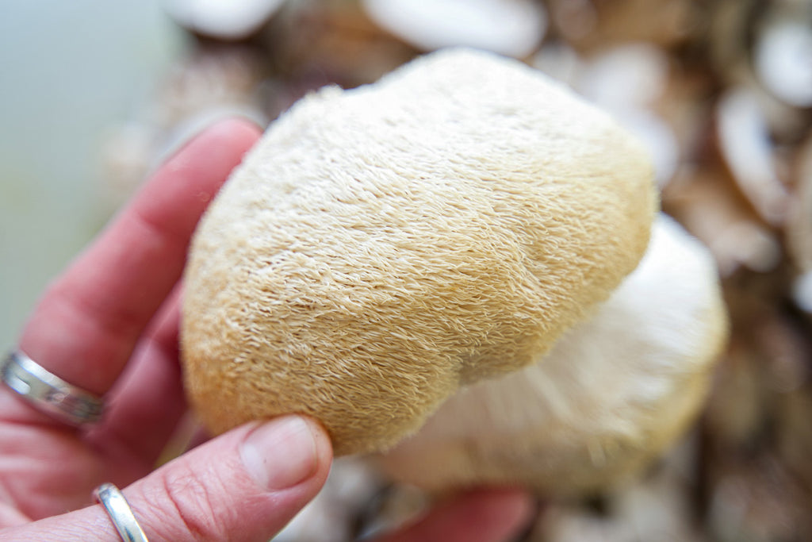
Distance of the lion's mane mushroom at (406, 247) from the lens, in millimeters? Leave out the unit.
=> 120
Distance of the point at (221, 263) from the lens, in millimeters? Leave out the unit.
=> 131
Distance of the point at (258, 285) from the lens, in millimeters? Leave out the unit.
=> 125
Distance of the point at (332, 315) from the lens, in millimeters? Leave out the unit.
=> 121
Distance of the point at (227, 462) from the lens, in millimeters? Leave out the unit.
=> 129
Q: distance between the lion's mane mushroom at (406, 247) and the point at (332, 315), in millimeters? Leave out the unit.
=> 17
